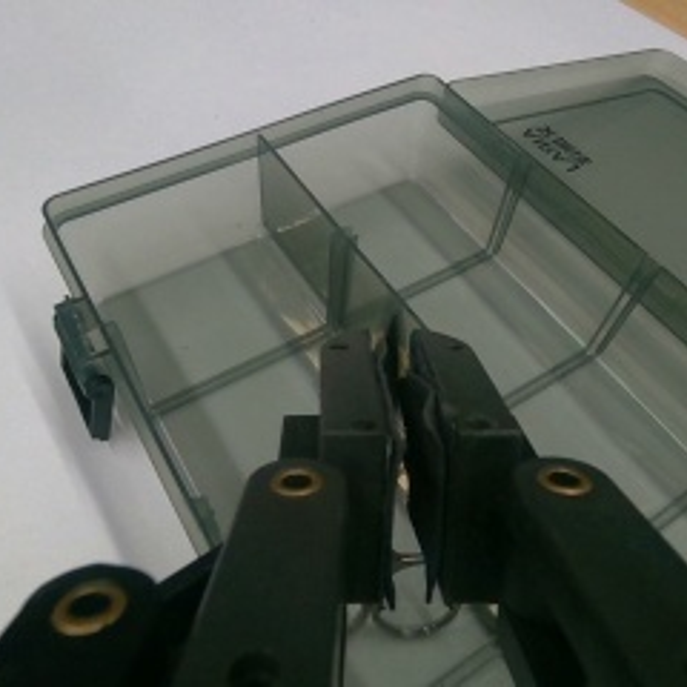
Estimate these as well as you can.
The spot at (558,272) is 1.5 centimeters above the table.
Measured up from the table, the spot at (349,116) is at 3.6 centimeters.
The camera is 15.6 centimeters above the table.
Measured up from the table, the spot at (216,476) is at 0.0 centimeters.
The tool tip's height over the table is 6.0 centimeters.
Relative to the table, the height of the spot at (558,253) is 2.0 centimeters.
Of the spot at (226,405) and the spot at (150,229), the spot at (226,405) is lower.
